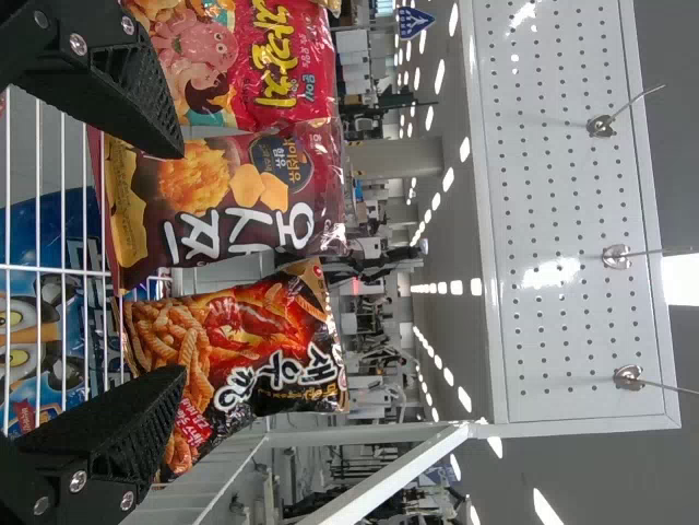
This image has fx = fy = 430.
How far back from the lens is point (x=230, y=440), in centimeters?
46.8 centimeters
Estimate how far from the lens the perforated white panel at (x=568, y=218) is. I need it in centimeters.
46.6 centimeters
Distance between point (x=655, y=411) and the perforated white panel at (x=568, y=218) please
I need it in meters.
0.221 meters
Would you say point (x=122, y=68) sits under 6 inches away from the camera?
yes
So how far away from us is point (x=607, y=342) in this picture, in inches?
17.8 inches
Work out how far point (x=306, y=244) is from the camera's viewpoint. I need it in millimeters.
460 millimeters
